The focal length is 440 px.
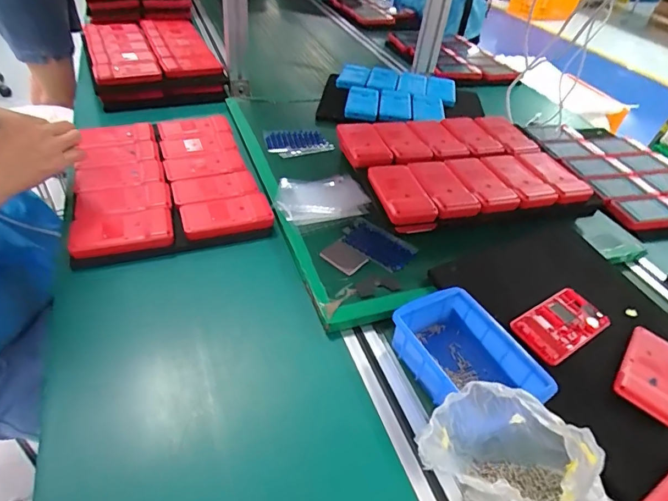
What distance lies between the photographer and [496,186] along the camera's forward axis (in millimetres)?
627

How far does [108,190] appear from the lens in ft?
2.06

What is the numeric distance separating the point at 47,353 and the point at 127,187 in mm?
342

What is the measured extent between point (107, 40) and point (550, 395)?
112.3cm

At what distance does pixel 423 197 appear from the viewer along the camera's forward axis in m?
0.58

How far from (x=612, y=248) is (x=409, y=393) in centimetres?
39.5

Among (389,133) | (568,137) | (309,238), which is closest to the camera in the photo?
(309,238)

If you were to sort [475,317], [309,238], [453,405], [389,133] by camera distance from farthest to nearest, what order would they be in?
[389,133] → [309,238] → [475,317] → [453,405]

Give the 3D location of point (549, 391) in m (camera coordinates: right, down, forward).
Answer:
(0.202, 0.133, 0.413)

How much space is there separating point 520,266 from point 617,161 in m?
0.47

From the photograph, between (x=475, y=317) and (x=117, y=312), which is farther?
(x=117, y=312)

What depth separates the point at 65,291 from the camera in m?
0.69

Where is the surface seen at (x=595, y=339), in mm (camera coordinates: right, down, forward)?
(298, 101, 502)

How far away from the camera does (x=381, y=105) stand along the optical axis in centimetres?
88.5

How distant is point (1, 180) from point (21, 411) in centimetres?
30.7

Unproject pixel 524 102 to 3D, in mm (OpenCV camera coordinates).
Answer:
(502, -392, 1167)

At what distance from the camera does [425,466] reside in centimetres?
32.3

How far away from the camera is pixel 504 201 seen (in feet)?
1.99

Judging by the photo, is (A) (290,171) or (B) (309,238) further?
(A) (290,171)

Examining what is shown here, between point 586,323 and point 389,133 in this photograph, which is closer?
point 586,323

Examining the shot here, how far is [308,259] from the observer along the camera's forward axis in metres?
0.56

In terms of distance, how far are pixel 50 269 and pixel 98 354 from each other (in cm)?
18.3

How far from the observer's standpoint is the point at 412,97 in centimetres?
91.6
